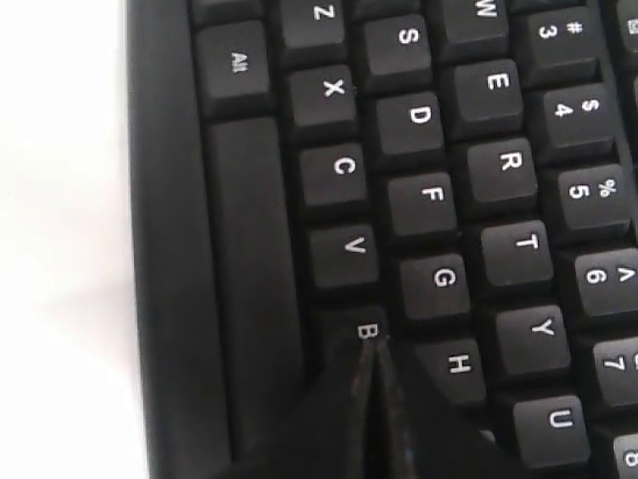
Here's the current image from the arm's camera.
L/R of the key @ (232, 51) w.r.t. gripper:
left
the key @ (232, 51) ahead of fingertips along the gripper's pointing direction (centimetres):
4
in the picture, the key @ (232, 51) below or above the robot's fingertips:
above
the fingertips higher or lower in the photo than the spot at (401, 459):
higher
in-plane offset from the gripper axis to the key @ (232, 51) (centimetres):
left by 3; up by 7
